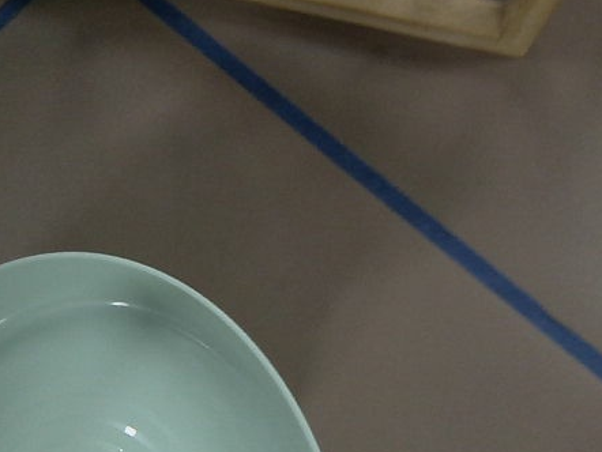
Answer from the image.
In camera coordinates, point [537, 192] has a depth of 11 in.
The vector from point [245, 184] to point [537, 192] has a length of 5 in.
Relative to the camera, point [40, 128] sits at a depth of 13 in.
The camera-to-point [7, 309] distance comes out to 8 in.
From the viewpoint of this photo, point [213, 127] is 12 in away.
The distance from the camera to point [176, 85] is 12 in.
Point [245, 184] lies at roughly 12 in from the camera.
